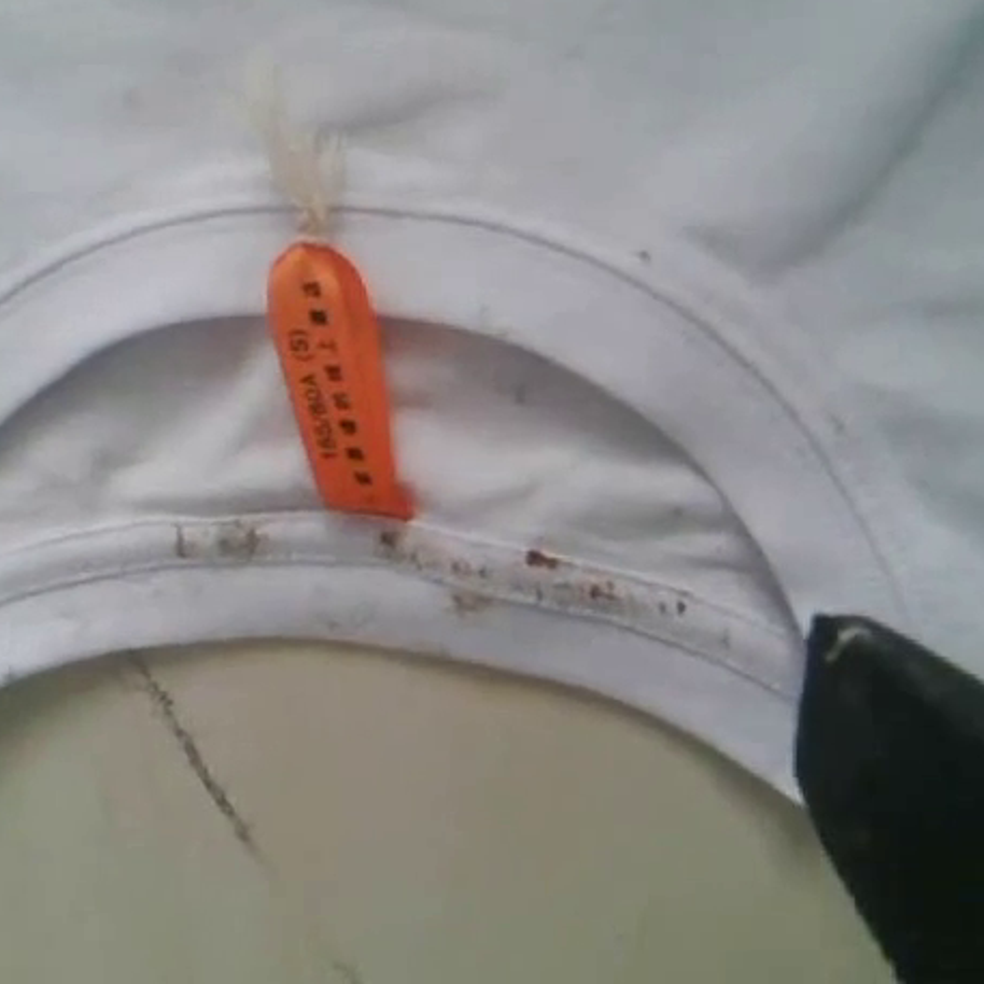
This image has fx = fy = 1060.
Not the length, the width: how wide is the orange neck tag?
0.016 metres
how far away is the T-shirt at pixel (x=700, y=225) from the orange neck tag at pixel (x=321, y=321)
0.064 metres
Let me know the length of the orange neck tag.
0.051 metres
